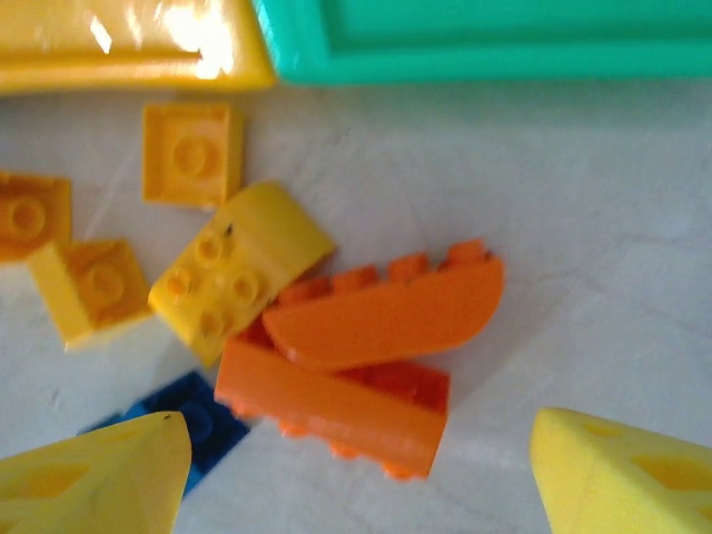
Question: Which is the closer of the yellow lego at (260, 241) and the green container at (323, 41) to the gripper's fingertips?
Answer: the yellow lego

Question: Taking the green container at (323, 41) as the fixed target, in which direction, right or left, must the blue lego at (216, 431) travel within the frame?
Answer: right

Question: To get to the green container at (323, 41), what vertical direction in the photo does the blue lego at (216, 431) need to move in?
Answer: up

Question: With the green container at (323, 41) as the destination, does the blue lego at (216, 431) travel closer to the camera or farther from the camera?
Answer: closer

